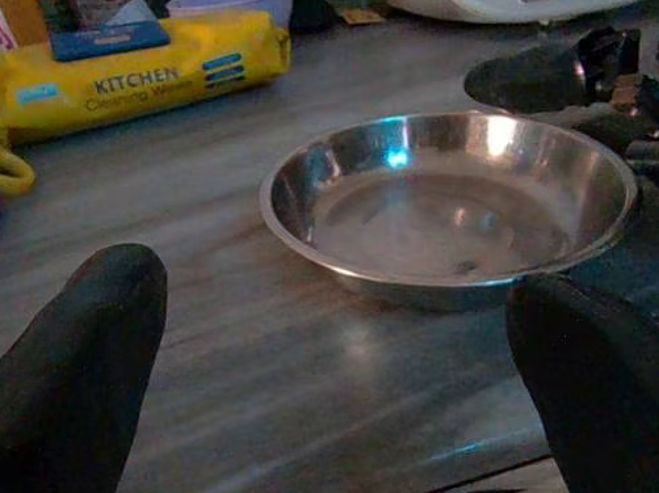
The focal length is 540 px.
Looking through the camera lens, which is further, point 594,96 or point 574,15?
point 574,15

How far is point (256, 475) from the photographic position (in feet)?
0.481

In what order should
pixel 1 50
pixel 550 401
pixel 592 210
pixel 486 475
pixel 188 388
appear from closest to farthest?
1. pixel 550 401
2. pixel 486 475
3. pixel 188 388
4. pixel 592 210
5. pixel 1 50

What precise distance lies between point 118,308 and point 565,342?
0.067 m

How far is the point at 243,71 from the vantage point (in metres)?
0.408

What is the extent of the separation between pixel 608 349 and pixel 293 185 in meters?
0.187

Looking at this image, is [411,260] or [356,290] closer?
[356,290]

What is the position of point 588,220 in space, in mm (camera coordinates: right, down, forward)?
(102, -10, 216)

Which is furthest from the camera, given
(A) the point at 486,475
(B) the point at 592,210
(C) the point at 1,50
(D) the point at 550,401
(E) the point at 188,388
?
(C) the point at 1,50

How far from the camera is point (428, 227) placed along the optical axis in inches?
9.53

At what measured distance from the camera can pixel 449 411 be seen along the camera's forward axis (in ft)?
0.524

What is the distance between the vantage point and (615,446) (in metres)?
0.070

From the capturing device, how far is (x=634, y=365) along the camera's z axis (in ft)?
0.224

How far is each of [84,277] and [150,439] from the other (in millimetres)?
99

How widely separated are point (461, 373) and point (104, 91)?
1.053 ft

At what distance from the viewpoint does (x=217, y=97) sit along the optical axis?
436 millimetres

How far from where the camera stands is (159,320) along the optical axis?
0.094m

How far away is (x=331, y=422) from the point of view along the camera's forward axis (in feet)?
0.522

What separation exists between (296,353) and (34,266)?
14.6 cm

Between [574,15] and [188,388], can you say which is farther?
[574,15]

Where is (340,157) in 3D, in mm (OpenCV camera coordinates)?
(5, -45, 270)

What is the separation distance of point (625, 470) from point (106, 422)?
0.068 meters

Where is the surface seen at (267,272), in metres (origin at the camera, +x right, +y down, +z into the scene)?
(-0.027, 0.011, 0.226)
